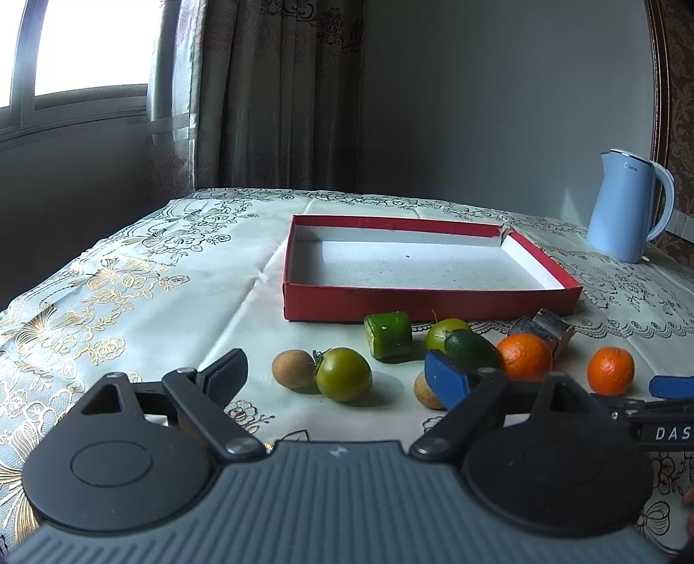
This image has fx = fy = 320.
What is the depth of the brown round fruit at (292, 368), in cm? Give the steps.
True span ~ 2.5 cm
Endpoints: (292, 349), (292, 390)
Span in the image = 390 - 349 = 41 px
Distance = focal length * true span / span in the image = 320 * 2.5 / 41 = 19.5 cm
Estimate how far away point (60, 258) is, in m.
0.581
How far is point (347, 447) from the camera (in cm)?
6.1
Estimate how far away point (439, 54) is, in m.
1.057
